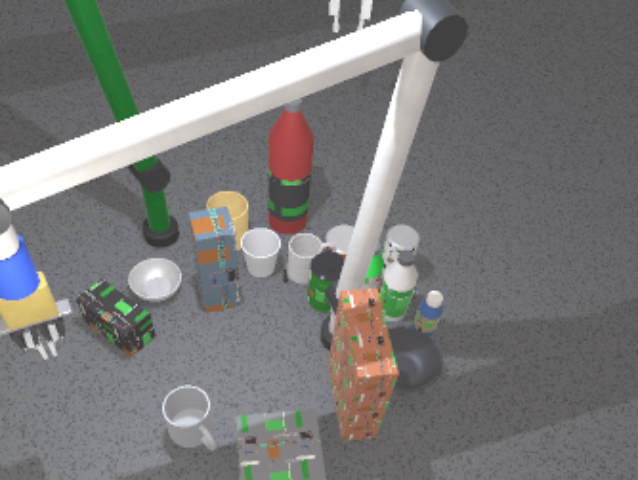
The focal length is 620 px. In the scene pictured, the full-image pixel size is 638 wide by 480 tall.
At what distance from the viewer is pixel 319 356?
1168 mm

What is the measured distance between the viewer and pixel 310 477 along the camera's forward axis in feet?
3.195

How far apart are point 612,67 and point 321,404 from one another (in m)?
1.458

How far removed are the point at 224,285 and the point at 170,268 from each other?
0.496ft

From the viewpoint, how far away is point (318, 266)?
3.857 ft

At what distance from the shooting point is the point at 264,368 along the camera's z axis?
44.95 inches

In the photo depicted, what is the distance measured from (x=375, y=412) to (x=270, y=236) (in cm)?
45.6

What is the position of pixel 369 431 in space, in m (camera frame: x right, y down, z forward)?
(0.087, 0.332, 1.035)

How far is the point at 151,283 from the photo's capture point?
125.0 cm

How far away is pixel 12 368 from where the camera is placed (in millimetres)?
1103

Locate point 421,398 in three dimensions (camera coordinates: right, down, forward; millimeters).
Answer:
(191, 297, 1122)

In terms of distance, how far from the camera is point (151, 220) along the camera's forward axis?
4.204ft

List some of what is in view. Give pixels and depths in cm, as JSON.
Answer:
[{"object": "box", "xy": [361, 364], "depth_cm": 89.9}, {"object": "mug", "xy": [304, 247], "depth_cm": 129.7}, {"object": "bowl", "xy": [415, 360], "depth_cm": 117.2}]

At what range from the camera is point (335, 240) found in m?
1.327
